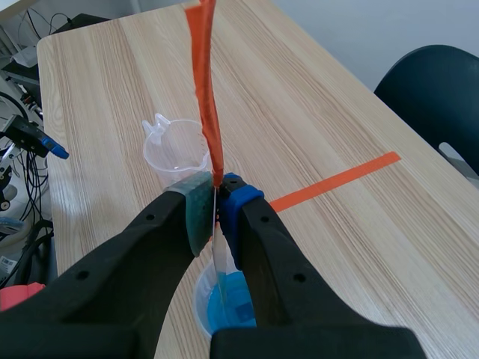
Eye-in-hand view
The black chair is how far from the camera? 0.533 meters
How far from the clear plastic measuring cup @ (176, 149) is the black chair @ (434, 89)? 0.479 meters
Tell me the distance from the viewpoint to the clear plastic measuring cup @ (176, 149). 0.464 meters
